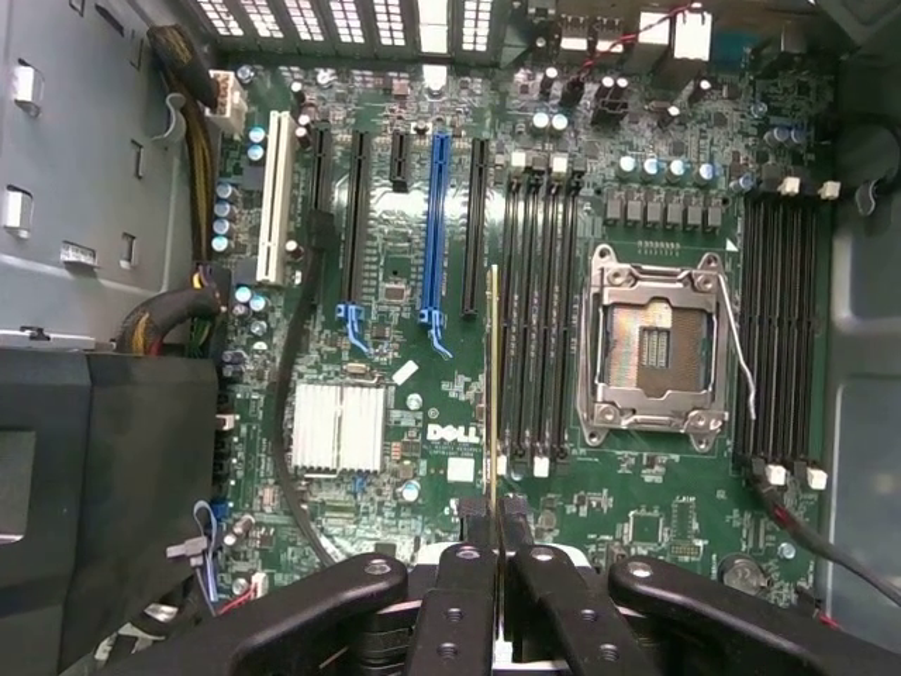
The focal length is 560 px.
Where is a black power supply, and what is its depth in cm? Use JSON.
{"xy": [99, 479], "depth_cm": 17.6}
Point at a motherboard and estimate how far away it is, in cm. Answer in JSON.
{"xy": [421, 424], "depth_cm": 28.4}
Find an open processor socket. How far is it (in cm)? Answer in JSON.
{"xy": [655, 338], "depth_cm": 28.3}
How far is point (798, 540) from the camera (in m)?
0.245
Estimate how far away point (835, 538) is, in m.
0.276
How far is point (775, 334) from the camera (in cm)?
28.4
